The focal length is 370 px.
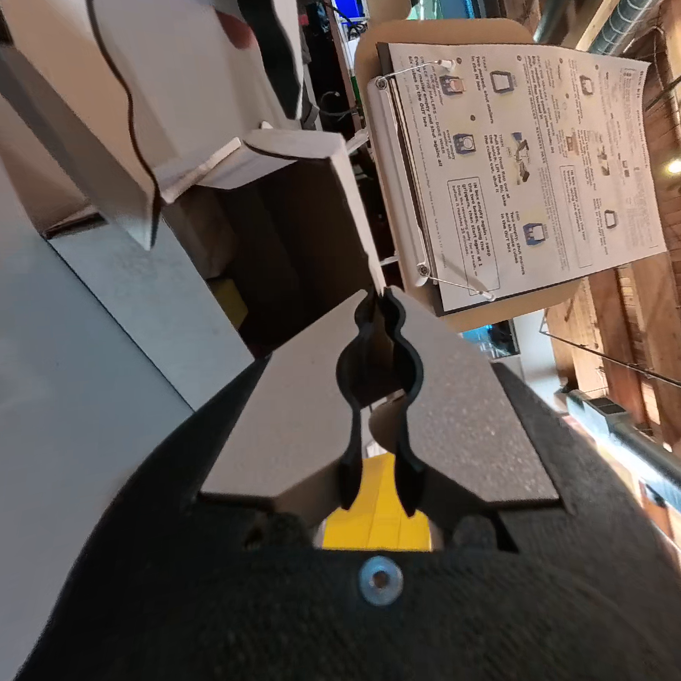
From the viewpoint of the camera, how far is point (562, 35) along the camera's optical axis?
3.325m

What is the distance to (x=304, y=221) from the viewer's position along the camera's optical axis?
0.499ft

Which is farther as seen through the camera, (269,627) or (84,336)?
(84,336)

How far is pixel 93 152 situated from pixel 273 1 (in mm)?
87

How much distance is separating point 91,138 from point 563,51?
557mm

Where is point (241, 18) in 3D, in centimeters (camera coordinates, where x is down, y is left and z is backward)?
(-12.7, 3.8, -14.7)

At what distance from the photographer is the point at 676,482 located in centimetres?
318.7

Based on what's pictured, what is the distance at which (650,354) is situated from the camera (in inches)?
152.72

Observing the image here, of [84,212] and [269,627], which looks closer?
[269,627]

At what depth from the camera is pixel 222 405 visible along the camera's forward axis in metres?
0.086

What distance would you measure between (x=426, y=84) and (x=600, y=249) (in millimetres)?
299

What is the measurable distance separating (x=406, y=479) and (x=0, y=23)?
0.402 ft

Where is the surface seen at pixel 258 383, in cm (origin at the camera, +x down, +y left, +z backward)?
(1.0, 1.8, -9.1)

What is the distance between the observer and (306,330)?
107 millimetres

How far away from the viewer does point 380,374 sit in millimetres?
173

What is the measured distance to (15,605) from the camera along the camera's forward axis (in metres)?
0.131

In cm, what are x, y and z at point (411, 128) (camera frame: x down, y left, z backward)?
(-22.0, -7.6, -37.2)

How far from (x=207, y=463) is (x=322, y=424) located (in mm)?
22

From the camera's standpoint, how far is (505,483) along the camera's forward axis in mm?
65

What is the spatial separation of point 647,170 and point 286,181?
648mm
